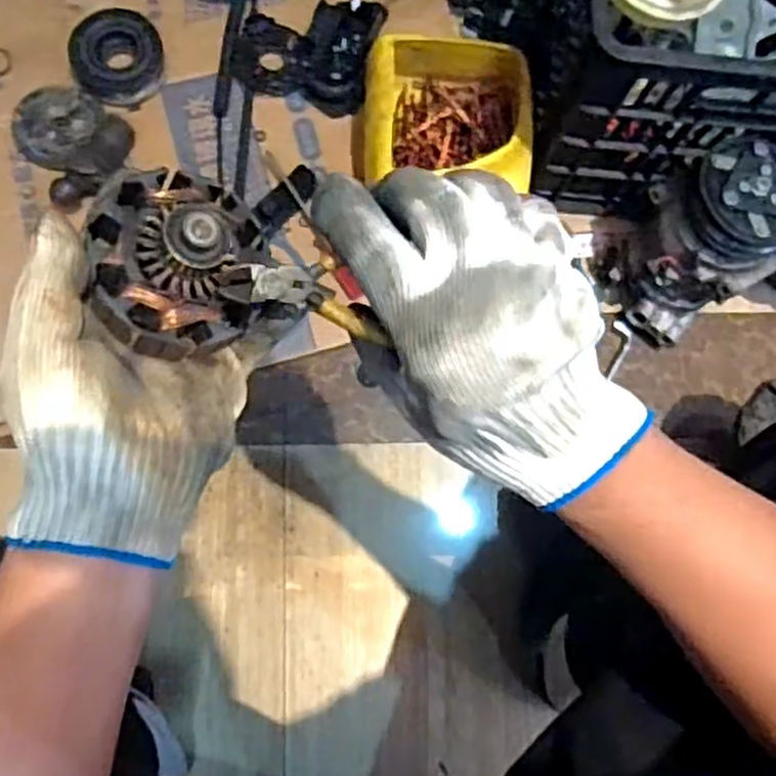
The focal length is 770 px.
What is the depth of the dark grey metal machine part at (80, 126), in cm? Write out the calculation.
Edge pixels: (11, 131), (134, 132)
True size: about 14.1 cm
Size in the image = sqrt((134 - 11)^2 + (132 - 131)^2) = 123 px
Depth = focal length * true size / size in the image = 770 * 14.1 / 123 = 88.3 cm
